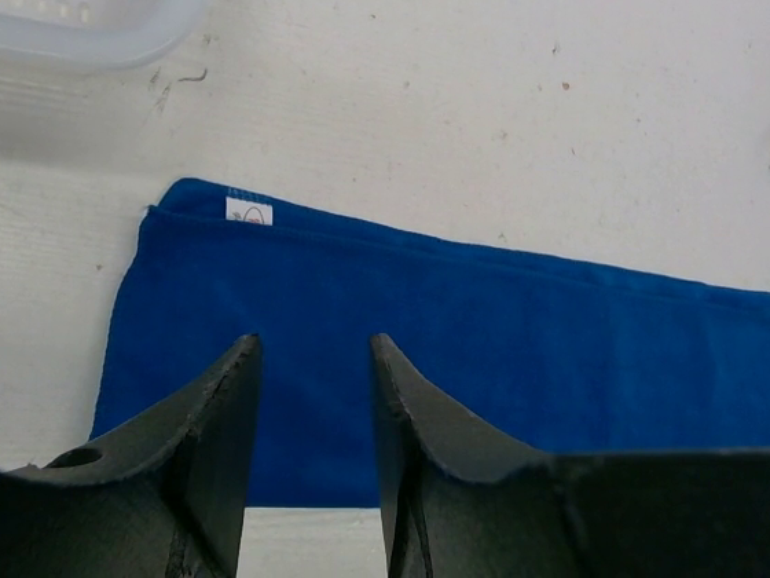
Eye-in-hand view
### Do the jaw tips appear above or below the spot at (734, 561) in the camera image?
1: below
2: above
2

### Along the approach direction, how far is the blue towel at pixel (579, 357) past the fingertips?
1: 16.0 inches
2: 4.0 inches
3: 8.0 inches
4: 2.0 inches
2

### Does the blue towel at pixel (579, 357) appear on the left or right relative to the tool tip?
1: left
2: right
2

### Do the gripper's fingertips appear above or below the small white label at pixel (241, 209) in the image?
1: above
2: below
2

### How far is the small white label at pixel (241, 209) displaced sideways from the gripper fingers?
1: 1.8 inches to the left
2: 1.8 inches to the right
1

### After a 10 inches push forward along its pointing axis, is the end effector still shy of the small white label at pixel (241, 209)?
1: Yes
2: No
2

